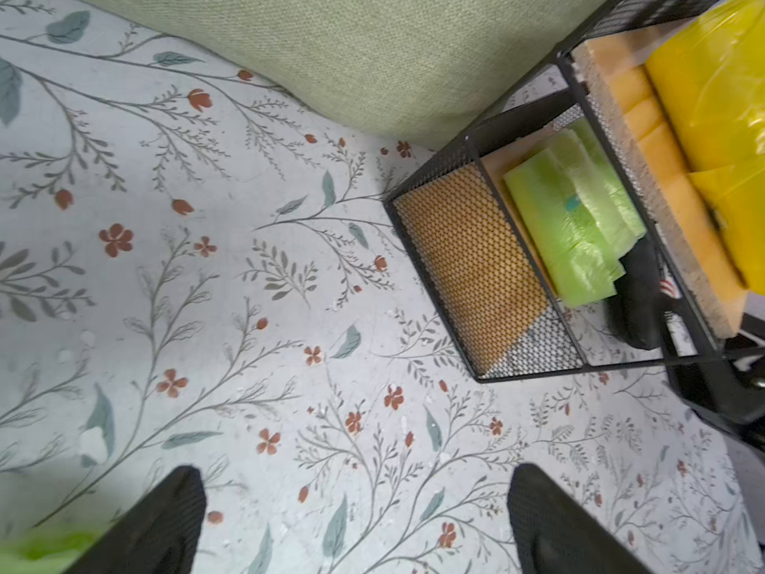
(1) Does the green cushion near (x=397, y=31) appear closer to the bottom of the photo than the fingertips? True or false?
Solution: false
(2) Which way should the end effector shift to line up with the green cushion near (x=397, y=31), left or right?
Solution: right
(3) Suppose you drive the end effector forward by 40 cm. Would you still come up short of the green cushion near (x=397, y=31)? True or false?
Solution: false
